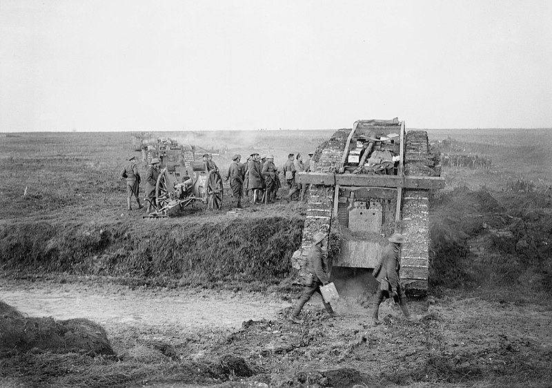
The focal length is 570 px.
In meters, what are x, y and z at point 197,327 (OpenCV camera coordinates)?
(-1.32, 2.26, 9.63)

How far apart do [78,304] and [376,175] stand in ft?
21.0

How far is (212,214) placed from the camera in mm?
15391

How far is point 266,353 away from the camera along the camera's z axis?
313 inches

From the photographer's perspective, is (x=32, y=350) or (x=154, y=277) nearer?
(x=32, y=350)

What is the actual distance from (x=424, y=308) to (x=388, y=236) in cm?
176

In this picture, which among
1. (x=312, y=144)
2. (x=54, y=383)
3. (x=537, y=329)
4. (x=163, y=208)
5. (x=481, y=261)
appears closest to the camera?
(x=54, y=383)

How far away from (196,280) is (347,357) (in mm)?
5227

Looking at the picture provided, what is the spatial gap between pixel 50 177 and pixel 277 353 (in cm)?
1894

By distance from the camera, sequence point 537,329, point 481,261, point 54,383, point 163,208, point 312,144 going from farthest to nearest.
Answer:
point 312,144, point 163,208, point 481,261, point 537,329, point 54,383

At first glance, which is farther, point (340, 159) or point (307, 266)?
point (340, 159)

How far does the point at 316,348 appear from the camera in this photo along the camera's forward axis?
8148 millimetres

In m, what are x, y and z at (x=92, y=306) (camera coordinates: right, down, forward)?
(-3.52, 2.15, 10.92)

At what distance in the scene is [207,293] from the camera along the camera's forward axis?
1161 centimetres

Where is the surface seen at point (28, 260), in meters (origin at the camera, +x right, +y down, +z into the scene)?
(-5.73, 1.54, 13.21)

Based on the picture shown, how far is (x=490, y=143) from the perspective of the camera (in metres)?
47.6

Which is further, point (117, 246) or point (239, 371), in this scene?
point (117, 246)

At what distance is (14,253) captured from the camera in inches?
523

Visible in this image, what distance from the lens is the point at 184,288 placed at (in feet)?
39.2

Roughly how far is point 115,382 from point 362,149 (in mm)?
7816

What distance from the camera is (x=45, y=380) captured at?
6.40 metres

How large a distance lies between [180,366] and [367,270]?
18.0 ft

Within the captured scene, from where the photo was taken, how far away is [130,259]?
42.2ft
